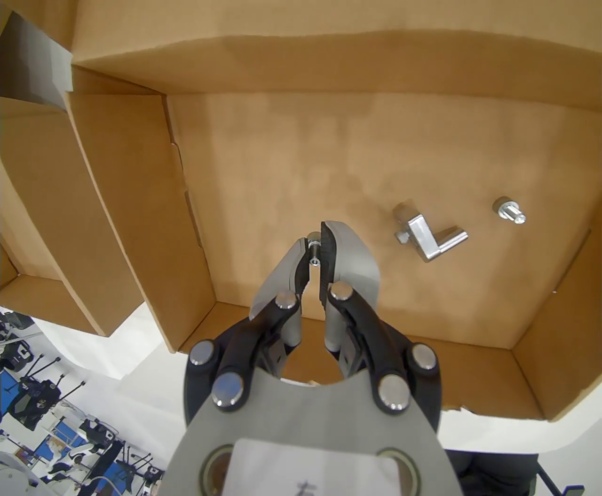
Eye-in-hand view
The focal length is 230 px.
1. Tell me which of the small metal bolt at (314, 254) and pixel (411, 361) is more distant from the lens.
The small metal bolt at (314, 254)
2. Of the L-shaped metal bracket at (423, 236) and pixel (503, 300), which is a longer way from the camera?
Pixel (503, 300)
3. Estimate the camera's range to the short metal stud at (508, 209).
Approx. 139 millimeters
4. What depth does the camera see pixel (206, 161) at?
Approx. 173 millimeters
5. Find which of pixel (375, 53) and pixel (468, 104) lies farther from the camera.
Pixel (468, 104)
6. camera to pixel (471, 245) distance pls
Approx. 165 millimeters
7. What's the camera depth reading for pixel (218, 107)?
Approx. 153 millimeters
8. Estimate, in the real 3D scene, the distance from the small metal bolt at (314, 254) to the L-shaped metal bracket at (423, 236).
Approx. 74 millimeters
